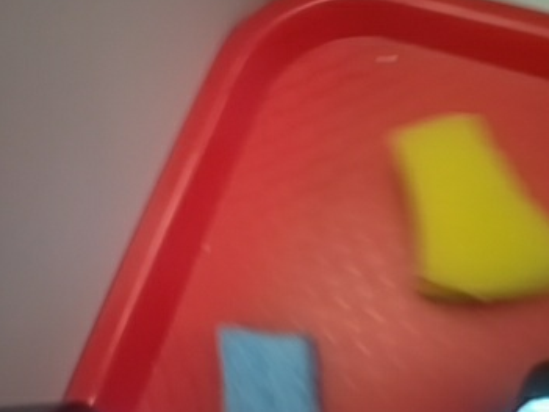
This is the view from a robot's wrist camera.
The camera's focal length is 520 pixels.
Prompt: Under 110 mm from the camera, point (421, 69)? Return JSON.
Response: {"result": false}

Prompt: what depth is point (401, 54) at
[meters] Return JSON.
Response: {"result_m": 0.20}

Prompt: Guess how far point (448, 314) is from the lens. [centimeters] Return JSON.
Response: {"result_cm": 17}

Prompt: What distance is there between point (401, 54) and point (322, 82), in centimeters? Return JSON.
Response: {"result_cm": 3}

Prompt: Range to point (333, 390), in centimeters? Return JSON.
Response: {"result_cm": 17}

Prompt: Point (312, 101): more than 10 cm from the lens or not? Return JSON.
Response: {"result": true}

